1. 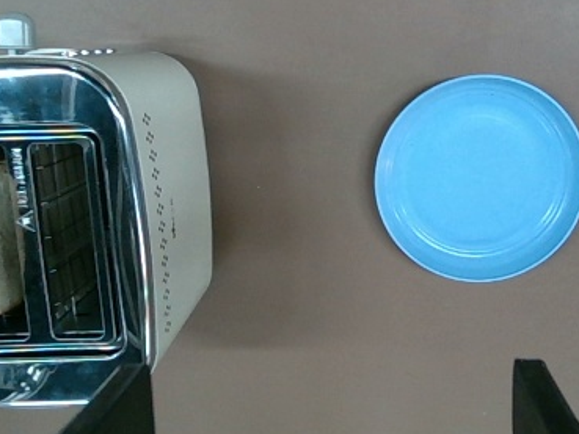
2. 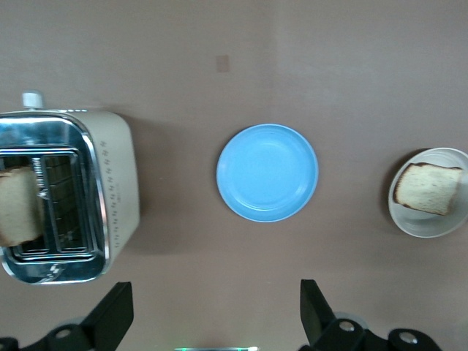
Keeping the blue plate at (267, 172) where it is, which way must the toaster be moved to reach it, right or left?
Right.

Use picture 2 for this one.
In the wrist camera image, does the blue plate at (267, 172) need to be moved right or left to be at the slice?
Left.

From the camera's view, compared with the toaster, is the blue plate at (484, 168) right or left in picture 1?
Right.

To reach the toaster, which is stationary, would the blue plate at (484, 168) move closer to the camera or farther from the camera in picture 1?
Closer.

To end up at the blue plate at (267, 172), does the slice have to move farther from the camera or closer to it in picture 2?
Farther.

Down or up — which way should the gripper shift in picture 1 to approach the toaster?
Up.

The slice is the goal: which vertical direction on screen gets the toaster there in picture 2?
Down.

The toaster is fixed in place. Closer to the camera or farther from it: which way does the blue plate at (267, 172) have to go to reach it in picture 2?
Closer.

